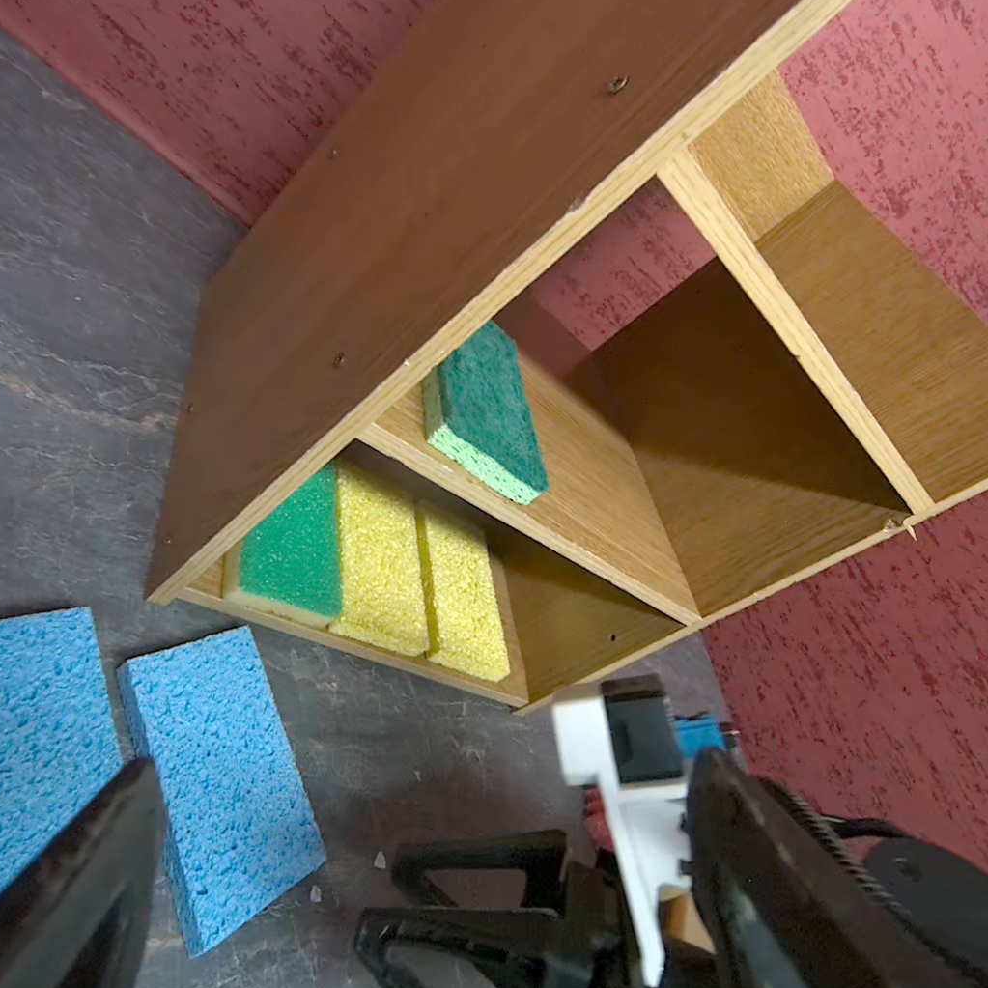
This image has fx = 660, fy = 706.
the blue sponge at (242,848) left/right of gripper - left
fingertip approach distance the blue sponge at (242,848) - 13.2cm
side shift to align with the green sponge at (480,426) - 3.1cm right
remaining TCP advance to the green sponge at (480,426) - 21.9cm
wrist-cam vertical offset from the tool axis to the blue sponge at (242,848) - 22.4cm down
